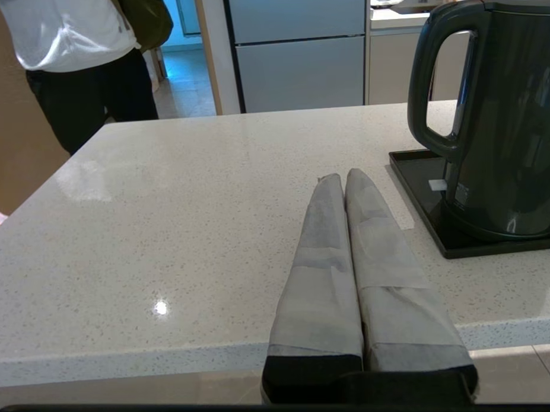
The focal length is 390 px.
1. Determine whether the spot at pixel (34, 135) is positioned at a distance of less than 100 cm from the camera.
Nope.
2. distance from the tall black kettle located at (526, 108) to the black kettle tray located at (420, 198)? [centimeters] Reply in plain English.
The vector from the tall black kettle located at (526, 108) to the black kettle tray located at (420, 198) has a length of 19 cm.
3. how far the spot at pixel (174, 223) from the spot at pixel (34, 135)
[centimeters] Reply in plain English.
The spot at pixel (174, 223) and the spot at pixel (34, 135) sit about 222 cm from each other.
